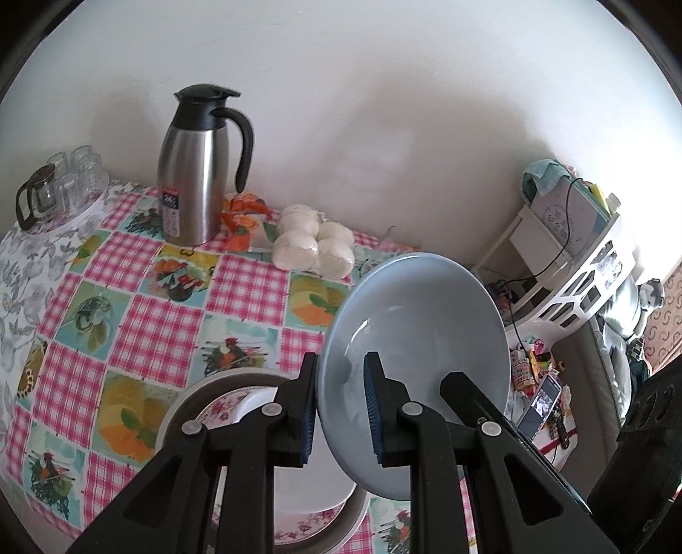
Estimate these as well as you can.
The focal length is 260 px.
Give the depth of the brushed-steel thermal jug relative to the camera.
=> approx. 322 millimeters
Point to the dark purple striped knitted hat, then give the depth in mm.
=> can't see any dark purple striped knitted hat
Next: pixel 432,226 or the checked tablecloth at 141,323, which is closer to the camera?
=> the checked tablecloth at 141,323
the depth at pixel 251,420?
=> approx. 73 millimeters
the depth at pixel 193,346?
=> approx. 310 millimeters
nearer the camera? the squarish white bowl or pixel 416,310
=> squarish white bowl not found
